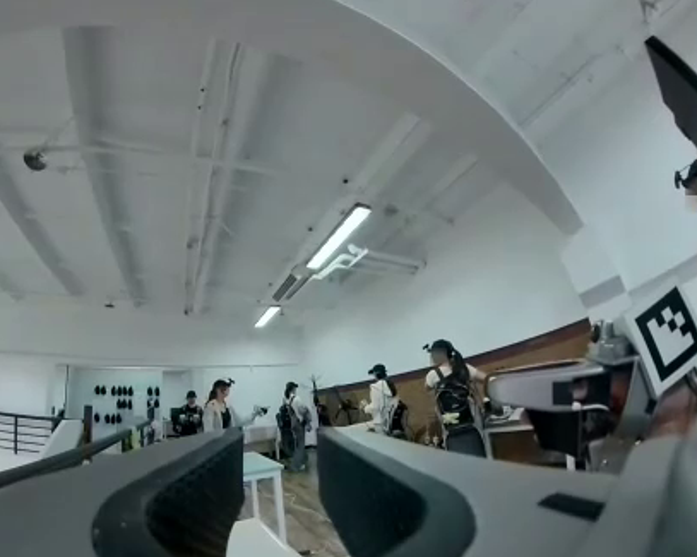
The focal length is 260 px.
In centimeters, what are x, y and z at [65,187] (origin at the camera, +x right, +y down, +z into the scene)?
(-325.6, -122.7, 187.3)

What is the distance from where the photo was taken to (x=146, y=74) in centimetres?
139.6

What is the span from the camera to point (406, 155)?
2.595m

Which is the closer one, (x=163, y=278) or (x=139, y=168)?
(x=139, y=168)

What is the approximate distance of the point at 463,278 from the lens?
350.0 cm

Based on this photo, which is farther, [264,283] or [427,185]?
[264,283]

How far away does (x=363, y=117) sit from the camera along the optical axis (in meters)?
2.344

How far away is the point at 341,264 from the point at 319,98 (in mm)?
1900

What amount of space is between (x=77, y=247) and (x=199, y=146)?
3.053 metres

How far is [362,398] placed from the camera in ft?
14.971

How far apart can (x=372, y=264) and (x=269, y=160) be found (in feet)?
6.160

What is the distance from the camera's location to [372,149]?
8.855 feet

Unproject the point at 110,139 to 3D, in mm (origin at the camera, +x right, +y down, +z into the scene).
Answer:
(-2188, -1449, 1688)

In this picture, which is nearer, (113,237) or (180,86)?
(180,86)

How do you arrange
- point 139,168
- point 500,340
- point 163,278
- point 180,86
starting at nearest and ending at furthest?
point 180,86, point 139,168, point 500,340, point 163,278

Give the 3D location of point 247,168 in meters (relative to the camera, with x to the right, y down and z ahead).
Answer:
(-0.804, -0.940, 1.977)

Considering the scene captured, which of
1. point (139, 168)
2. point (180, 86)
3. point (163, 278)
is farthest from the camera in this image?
point (163, 278)

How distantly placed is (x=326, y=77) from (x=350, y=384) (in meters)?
4.777

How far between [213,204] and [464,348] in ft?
11.785

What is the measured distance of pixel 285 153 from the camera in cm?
250.1

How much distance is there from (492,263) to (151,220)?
175.21 inches

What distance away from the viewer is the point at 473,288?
337.1cm

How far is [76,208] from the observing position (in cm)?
216.5
